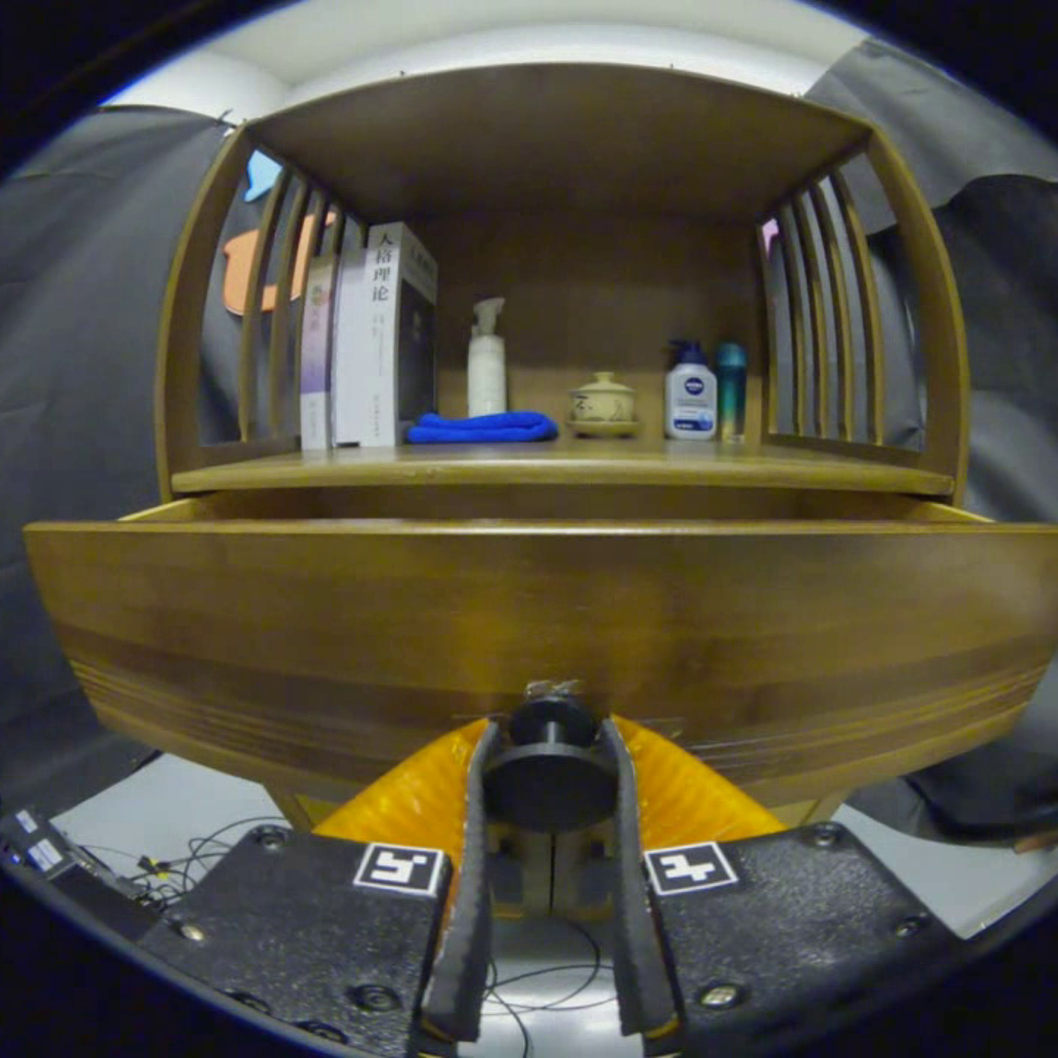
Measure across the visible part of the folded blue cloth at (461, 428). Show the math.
Actual span ≈ 14.3 cm
Opposite edges: (409, 429), (555, 427)
Apparent span = √((555 − 409)² + (429 − 427)²) = 146 px
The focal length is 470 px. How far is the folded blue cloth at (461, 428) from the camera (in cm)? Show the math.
Distance = focal length × actual span / apparent span = 470 × 14.3 / 146 = 46.0 cm
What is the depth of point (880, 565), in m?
0.132
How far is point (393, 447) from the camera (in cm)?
40.7
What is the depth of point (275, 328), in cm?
35.3
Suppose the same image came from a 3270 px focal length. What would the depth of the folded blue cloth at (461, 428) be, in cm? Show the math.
Distance = focal length × actual span / apparent span = 3270 × 14.3 / 146 = 320.3 cm
